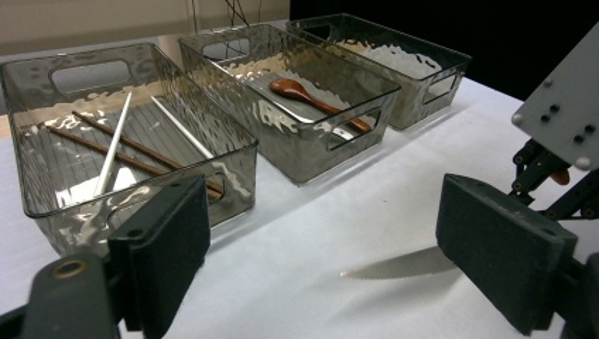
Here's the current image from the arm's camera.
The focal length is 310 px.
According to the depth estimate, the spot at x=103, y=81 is 15.4 in from the camera.
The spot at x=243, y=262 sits 9.8 in from the camera.
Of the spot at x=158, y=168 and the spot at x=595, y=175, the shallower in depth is the spot at x=595, y=175.
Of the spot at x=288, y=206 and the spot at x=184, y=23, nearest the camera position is the spot at x=288, y=206.
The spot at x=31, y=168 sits 9.2 in from the camera.
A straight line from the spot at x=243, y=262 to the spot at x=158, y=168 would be 5.6 in long.
